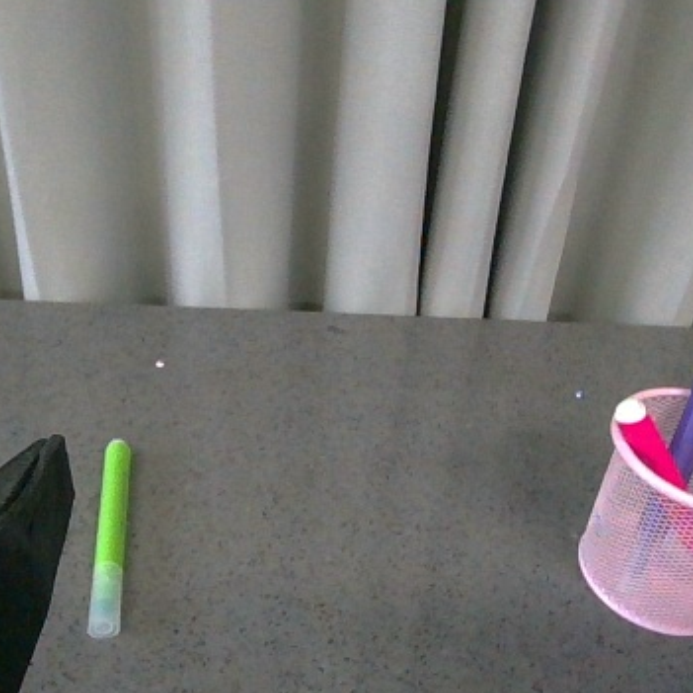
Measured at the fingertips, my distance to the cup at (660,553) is 33.9 cm.
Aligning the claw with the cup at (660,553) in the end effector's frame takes 16.3 cm right and 22.7 cm down.
